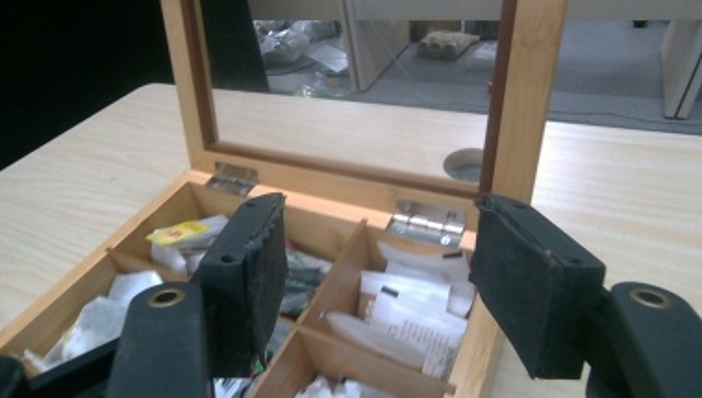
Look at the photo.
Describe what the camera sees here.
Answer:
An open wooden box with a clear-windowed lid sits on a table, its compartments holding small packets. Two dark gripper fingers reach in from the bottom of the view. Behind the table there is a grey floor with some plastic-wrapped items on it.
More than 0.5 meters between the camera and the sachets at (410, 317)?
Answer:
nope
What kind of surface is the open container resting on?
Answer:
It is resting on a light table top with a wood-grain look.
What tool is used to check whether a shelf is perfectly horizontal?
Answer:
A spirit level
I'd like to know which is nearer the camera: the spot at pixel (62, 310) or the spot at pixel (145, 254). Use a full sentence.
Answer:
Out of the spot at pixel (62, 310) and the spot at pixel (145, 254), closest to the camera is the spot at pixel (62, 310).
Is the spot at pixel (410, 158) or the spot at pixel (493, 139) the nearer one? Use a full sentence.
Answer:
In the comparison between the spot at pixel (410, 158) and the spot at pixel (493, 139), the closer to the camera is the spot at pixel (493, 139).
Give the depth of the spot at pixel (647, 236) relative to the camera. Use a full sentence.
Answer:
The distance between the lens and the spot at pixel (647, 236) is 0.276 meters.
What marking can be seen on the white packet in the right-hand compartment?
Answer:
Small printed text
